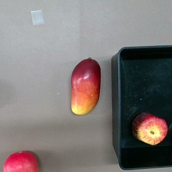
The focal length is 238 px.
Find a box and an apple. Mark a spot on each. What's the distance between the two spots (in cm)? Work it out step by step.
Box: pixel (117, 113), depth: about 47.6 cm
Apple: pixel (149, 129), depth: about 50.1 cm
Gap in the image plane: about 8.2 cm
Depth gap = 50.1 - 47.6 = 2.5 cm
Straight-line distance = sqrt(gap in the image plane^2 + depth gap^2) = sqrt(8.2^2 + 2.5^2) = 8.6 cm
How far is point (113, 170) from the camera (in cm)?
58.4
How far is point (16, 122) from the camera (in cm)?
55.3
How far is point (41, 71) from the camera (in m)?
0.533
